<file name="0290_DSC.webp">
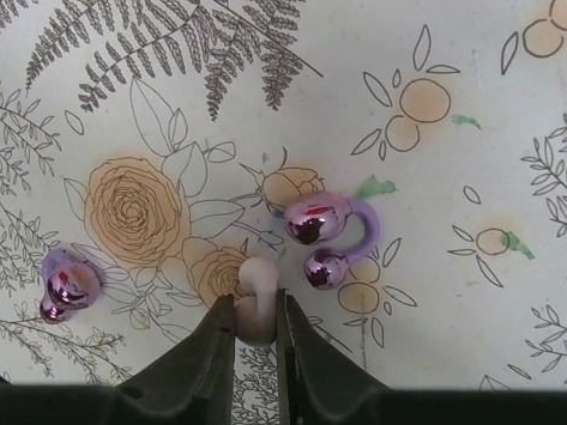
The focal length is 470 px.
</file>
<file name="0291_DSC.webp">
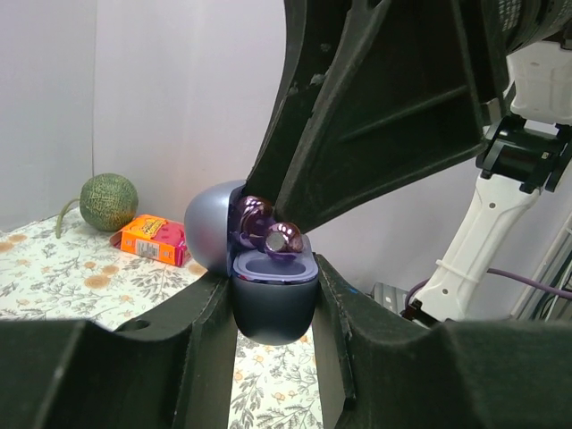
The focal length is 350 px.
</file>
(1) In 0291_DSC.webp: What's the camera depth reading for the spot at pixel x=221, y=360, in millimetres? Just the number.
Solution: 99
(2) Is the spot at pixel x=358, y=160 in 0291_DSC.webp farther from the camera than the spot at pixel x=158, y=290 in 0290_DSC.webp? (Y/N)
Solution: N
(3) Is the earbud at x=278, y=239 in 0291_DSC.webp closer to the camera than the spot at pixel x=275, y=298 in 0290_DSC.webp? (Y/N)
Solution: Y
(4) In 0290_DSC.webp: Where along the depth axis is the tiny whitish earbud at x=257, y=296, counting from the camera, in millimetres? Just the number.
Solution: 149
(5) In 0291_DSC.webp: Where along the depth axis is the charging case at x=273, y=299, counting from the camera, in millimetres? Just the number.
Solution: 101
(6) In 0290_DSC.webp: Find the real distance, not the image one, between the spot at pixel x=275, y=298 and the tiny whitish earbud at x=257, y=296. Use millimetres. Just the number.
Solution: 6
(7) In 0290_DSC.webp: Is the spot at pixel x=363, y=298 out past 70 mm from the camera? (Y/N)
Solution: Y
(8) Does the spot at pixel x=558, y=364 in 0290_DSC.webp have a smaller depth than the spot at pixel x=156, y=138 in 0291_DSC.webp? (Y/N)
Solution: Y
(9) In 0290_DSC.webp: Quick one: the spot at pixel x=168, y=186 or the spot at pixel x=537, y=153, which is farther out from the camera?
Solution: spot at pixel x=168, y=186
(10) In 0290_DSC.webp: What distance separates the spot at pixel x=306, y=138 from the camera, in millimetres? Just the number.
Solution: 138
